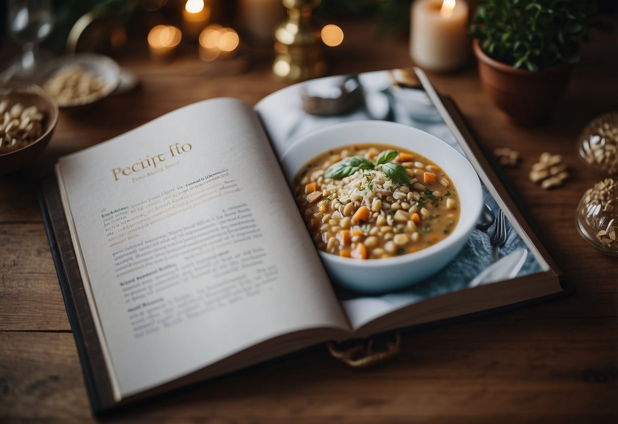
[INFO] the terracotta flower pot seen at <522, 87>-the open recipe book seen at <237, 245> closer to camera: open recipe book
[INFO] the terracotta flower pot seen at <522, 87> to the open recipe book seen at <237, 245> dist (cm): 31.4
